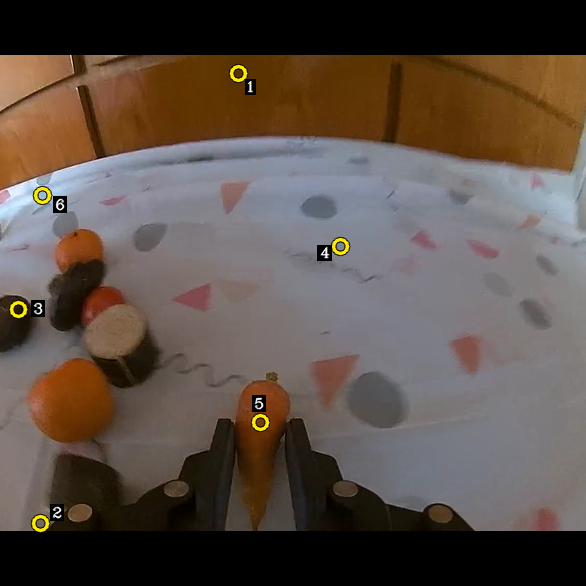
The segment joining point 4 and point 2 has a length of 9.7 inches.
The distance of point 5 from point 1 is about 14.8 inches.
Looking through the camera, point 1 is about 12.3 inches away.
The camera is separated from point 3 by 5.9 inches.
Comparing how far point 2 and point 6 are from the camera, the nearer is point 2.
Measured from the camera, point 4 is 9.0 inches away.
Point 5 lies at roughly 4.2 inches from the camera.
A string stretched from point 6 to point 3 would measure 11.1 inches.
